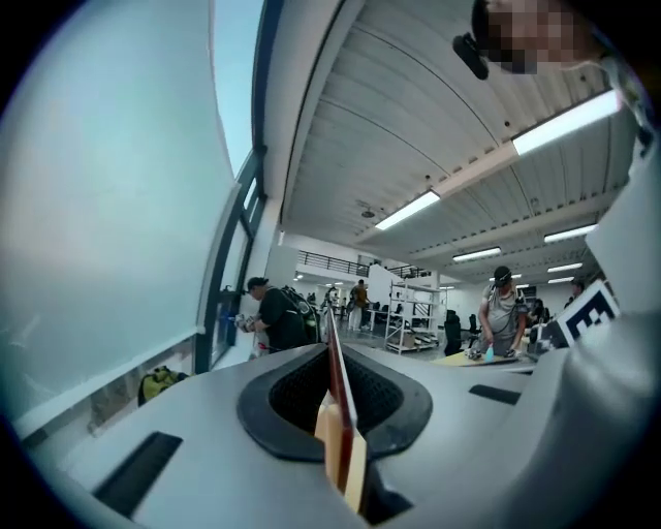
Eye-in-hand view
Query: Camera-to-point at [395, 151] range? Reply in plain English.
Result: It's roughly 1.45 m from the lens.
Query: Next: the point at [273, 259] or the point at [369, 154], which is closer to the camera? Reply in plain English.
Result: The point at [369, 154] is the nearer one.
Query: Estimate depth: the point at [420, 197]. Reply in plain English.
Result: I'd say 1.64 m.
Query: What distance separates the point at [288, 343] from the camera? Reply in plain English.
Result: The point at [288, 343] sits about 1.45 m away.
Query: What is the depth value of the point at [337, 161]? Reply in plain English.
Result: Estimated at 1.78 m.
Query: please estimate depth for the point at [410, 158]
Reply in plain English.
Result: That's 1.49 m.
